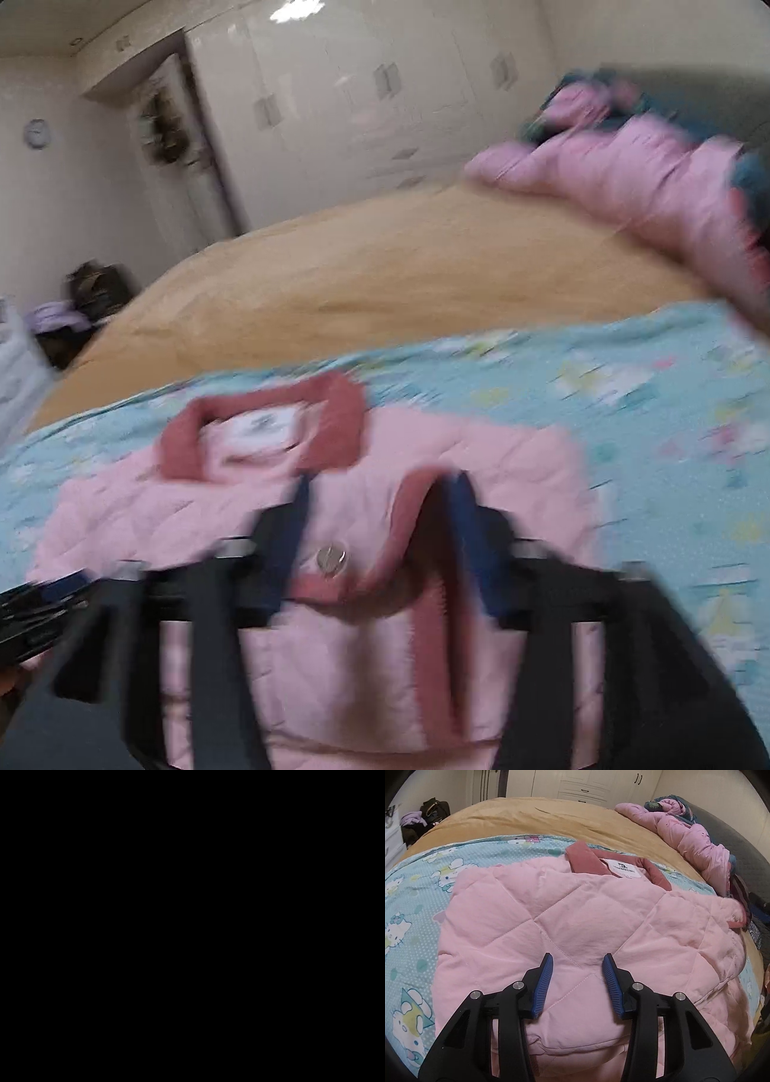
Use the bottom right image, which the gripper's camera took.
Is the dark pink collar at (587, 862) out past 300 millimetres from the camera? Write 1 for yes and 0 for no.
0
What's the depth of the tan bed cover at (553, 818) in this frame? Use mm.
The camera sees the tan bed cover at (553, 818) at a depth of 492 millimetres.
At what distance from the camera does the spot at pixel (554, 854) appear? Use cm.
Relative to the camera, the spot at pixel (554, 854) sits at a depth of 28.8 centimetres.
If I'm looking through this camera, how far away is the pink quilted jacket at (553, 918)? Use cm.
The pink quilted jacket at (553, 918) is at a depth of 12.3 centimetres.
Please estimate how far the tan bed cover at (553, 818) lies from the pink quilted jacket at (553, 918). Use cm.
The Euclidean distance from the tan bed cover at (553, 818) to the pink quilted jacket at (553, 918) measures 56.9 centimetres.
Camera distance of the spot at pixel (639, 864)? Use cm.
The spot at pixel (639, 864) lies at roughly 31.3 centimetres from the camera.
